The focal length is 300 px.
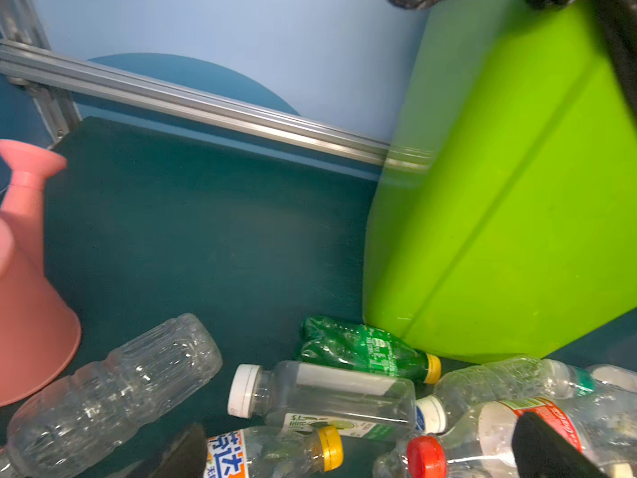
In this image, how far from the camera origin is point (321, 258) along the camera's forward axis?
41.6 cm

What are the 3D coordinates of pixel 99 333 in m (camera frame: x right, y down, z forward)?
(-0.205, 0.084, 0.311)

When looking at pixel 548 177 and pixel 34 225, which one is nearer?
pixel 548 177

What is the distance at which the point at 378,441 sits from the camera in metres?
0.266

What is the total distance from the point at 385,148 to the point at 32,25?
0.474m

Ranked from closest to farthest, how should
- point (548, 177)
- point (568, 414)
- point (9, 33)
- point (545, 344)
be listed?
point (548, 177), point (568, 414), point (545, 344), point (9, 33)

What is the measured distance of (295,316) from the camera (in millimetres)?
355

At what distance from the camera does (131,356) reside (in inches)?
9.63

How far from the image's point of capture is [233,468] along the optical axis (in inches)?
8.18

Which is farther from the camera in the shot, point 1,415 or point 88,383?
point 1,415

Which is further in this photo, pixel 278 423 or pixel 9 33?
pixel 9 33

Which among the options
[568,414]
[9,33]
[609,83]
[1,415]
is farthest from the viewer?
[9,33]

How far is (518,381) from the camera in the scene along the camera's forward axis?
28.1cm

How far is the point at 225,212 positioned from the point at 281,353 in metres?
0.204

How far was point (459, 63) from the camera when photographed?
0.637 feet

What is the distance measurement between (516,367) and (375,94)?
15.15 inches

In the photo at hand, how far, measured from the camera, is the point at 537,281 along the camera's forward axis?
0.235 meters

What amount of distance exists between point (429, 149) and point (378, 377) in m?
0.184

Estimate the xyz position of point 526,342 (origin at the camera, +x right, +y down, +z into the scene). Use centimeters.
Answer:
(23.0, 10.6, 30.4)

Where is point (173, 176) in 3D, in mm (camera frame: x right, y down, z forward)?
(-203, -82, 465)

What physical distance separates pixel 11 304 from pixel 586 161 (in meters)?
0.378

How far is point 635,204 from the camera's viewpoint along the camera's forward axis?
0.563ft

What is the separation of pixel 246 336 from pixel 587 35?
335 millimetres
